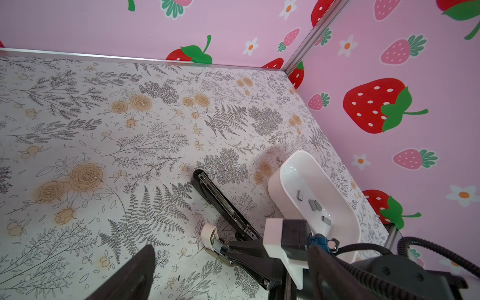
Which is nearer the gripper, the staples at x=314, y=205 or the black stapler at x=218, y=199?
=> The black stapler
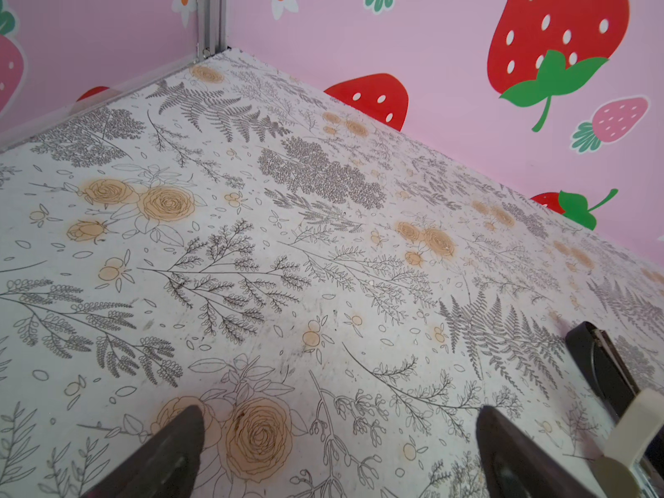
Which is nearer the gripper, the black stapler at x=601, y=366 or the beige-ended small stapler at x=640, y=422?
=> The beige-ended small stapler
